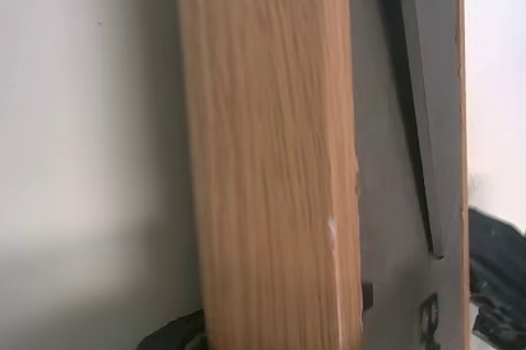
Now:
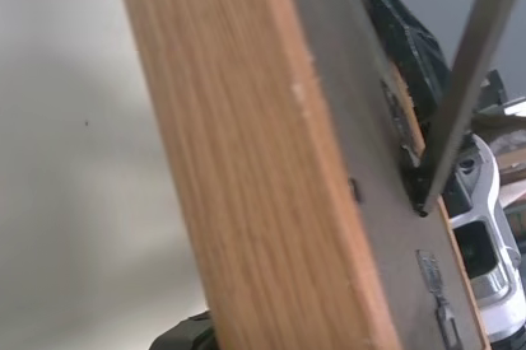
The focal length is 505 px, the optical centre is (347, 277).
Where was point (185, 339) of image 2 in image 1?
on the gripper
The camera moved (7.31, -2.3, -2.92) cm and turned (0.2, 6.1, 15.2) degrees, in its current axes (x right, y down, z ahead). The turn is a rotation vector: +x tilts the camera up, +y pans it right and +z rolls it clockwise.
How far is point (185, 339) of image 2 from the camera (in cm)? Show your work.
Match in image 1: it moves with the camera, so can't triangulate
Depth ≈ 7.9 cm
